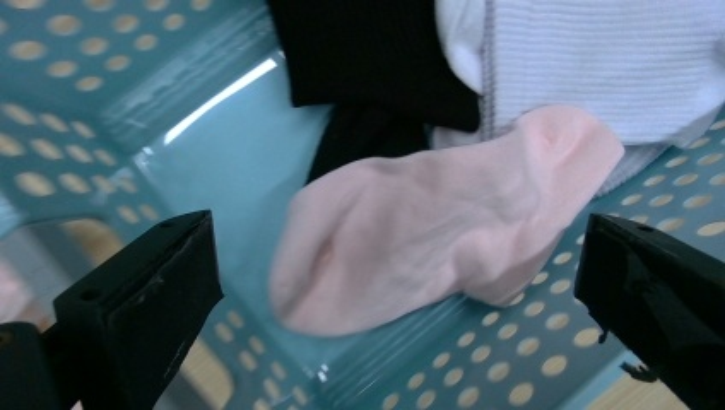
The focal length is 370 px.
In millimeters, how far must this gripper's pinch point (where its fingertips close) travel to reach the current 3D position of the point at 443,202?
49

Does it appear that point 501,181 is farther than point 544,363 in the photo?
Yes

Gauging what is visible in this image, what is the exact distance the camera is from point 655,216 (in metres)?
0.156

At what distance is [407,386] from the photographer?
16.9cm

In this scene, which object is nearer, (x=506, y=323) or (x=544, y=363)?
(x=544, y=363)

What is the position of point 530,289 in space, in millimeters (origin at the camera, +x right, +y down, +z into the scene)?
(79, 39, 170)

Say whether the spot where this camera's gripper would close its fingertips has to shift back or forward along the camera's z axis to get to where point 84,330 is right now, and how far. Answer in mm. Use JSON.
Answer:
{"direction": "back", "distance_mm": 58}

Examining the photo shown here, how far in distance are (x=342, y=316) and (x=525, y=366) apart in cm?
7.9

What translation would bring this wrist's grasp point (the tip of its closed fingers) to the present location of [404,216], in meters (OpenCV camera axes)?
(0.008, -0.002, 0.046)

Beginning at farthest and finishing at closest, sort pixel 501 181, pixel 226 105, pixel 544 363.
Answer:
pixel 226 105 > pixel 501 181 > pixel 544 363

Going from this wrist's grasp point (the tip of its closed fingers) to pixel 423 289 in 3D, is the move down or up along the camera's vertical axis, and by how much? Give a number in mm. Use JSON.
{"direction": "down", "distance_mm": 34}

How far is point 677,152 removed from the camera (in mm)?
183

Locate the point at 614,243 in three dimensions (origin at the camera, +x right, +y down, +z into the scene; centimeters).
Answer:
(5.4, 0.8, 7.8)

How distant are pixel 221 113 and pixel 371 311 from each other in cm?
12.1

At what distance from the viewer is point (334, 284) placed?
0.571ft

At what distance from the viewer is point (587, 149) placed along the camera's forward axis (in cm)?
16.9

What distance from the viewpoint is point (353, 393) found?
185 millimetres

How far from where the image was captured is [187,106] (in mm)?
181

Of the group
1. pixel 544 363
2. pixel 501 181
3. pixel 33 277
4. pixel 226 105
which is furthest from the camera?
pixel 226 105

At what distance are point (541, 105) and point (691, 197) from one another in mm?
71

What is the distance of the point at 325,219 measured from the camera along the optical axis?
16.3 centimetres

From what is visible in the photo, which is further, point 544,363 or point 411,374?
point 411,374

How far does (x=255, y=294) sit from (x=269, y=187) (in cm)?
5.4

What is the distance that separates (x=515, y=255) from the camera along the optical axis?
0.535 feet

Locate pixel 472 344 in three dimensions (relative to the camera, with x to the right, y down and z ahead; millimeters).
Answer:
(50, 62, 164)

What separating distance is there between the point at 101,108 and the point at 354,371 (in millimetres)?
176
